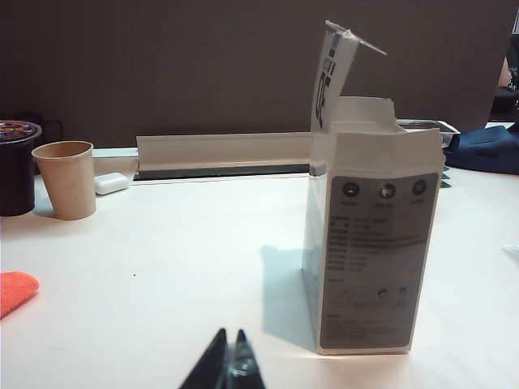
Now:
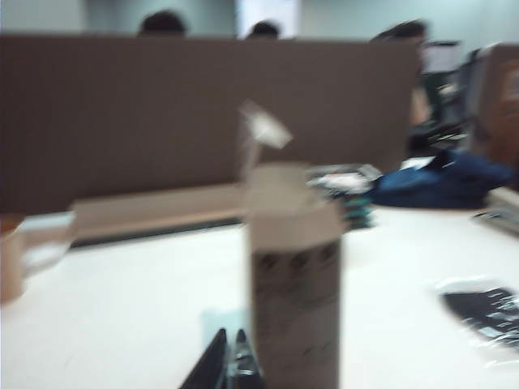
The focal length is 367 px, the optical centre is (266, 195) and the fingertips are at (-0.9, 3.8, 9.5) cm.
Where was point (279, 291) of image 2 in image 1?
[358, 224]
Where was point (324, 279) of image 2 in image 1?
[414, 217]
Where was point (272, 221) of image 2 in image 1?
[360, 143]
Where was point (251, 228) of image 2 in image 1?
[334, 148]
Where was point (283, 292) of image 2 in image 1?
[362, 226]
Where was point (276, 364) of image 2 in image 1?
[346, 301]
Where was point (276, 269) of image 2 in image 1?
[358, 199]
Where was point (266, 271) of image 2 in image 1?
[345, 201]
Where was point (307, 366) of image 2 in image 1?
[381, 308]
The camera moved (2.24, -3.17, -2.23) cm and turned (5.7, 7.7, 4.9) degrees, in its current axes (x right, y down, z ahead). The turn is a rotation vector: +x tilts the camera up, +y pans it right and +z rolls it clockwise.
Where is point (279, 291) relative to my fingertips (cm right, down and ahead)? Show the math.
In image 1: (358, 224)
Lens distortion: small
With the camera's turn undone = (358, 224) rotated by (-5.7, -7.7, -4.9) degrees = (311, 254)
Parallax in y = 254 - 291 = -37 px
Pixels from centre = 254 - 195 = 59 px
Depth = (focal length × move down - pixels from centre × move ahead) / parallax = (367 × (-3.17) - 59 × (-2.23)) / (-37) = (-1163.39 - (-131.57)) / (-37) = -1031.82 / (-37) = 27.9 cm
Right of the camera = (x - centre x) × depth / focal length = (279 - 266) × 27.9 / 367 = 1.0 cm
Down from the camera = (y - centre y) × depth / focal length = (291 - 195) × 27.9 / 367 = 7.3 cm
Offset = (right, down, depth) - fingertips = (1.0, 7.3, 27.9) - (-0.9, 3.8, 9.5) = (1.9, 3.5, 18.4) cm
Between the fingers? no
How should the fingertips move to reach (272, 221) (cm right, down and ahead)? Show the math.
In image 1: (360, 143)
Lens distortion: small
With the camera's turn undone = (360, 143) rotated by (-5.7, -7.7, -4.9) degrees = (305, 175)
Parallax in y = 175 - 221 = -46 px
Pixels from centre = 175 - 195 = -20 px
Depth = (focal length × move down - pixels from centre × move ahead) / parallax = (367 × (-3.17) - (-20) × (-2.23)) / (-46) = (-1163.39 - 44.6) / (-46) = -1207.99 / (-46) = 26.3 cm
Right of the camera = (x - centre x) × depth / focal length = (272 - 266) × 26.3 / 367 = 0.4 cm
Down from the camera = (y - centre y) × depth / focal length = (221 - 195) × 26.3 / 367 = 1.9 cm
Offset = (right, down, depth) - fingertips = (0.4, 1.9, 26.3) - (-0.9, 3.8, 9.5) = (1.3, -1.9, 16.8) cm
Between the fingers? no
